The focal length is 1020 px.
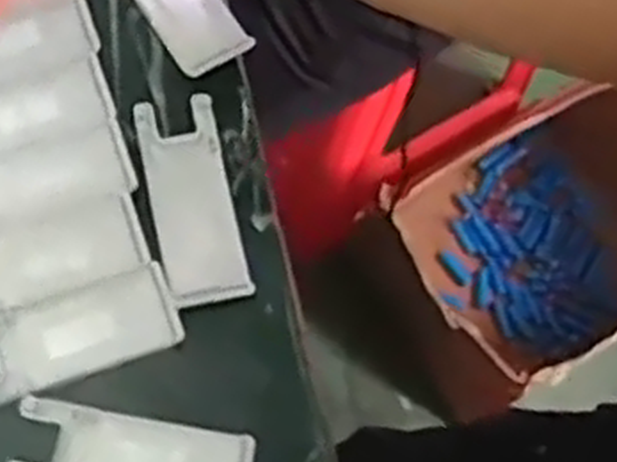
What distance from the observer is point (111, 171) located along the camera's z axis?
0.49 metres

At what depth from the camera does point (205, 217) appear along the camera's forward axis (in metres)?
0.49

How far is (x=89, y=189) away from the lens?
48.8 cm

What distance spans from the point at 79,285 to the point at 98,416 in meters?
0.06

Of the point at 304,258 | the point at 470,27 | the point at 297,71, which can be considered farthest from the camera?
the point at 304,258

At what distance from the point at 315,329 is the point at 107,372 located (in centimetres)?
85.9

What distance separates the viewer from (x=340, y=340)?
1.32m

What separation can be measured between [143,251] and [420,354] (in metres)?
0.87

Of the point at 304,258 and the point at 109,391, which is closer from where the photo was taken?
the point at 109,391

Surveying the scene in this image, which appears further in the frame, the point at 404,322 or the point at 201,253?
the point at 404,322

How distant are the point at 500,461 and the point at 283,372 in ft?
0.96

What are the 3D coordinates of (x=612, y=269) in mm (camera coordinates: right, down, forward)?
(390, 48, 1381)

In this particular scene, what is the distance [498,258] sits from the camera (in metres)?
1.38

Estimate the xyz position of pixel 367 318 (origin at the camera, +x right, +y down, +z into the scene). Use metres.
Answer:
(0.071, 0.110, 1.300)

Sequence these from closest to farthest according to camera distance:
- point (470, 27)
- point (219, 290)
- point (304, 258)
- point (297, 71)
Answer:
point (470, 27), point (219, 290), point (297, 71), point (304, 258)

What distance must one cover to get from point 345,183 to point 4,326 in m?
0.77

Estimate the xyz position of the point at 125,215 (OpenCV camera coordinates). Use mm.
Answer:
(-88, -7, 484)

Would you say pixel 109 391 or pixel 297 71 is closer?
pixel 109 391

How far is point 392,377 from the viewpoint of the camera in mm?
1324

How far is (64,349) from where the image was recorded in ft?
1.52

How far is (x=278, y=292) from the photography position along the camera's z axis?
49.3 centimetres

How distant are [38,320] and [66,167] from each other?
7.7 centimetres

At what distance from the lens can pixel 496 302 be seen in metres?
1.37
